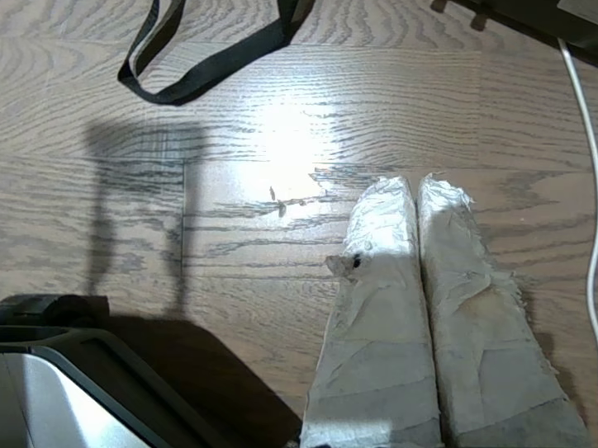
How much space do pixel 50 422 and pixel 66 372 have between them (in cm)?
3.3

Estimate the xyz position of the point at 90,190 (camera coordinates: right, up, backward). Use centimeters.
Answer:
(-22.6, 3.7, -61.8)

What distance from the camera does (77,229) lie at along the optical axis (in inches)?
24.42

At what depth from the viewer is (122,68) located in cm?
61.1

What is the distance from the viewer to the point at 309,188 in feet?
1.908

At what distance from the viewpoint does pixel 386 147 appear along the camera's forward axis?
56.9cm

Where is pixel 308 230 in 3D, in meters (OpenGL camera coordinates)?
(0.012, -0.007, -0.581)

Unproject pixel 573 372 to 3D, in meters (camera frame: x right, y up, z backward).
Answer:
(0.292, -0.158, -0.529)

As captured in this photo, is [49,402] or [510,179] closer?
[49,402]

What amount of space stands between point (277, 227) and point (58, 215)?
0.244 metres

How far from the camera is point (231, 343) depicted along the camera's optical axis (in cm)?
59.3

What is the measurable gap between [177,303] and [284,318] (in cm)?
12.0

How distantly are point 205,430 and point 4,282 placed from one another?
1.150 ft

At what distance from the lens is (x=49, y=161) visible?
2.052 feet

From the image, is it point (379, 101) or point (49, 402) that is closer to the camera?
point (49, 402)

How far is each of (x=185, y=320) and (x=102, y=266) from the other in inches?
4.33

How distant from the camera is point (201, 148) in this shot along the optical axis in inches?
23.63

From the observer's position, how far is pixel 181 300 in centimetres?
60.2

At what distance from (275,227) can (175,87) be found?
0.601 ft

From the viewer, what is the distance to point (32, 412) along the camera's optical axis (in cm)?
35.1

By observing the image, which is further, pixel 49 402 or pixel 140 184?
pixel 140 184
